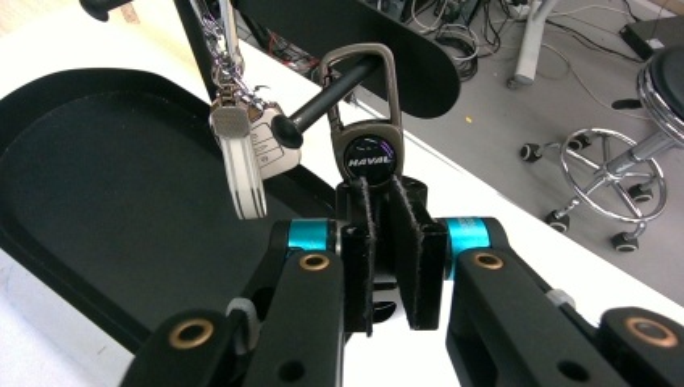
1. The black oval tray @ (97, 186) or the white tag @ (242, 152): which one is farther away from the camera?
the black oval tray
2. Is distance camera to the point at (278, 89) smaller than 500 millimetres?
yes
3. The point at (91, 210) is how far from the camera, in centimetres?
about 24.9 centimetres
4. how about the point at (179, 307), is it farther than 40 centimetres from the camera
no
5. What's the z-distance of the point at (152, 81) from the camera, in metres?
about 0.287 metres
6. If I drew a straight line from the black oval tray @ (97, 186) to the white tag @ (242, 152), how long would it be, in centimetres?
about 16.2 centimetres
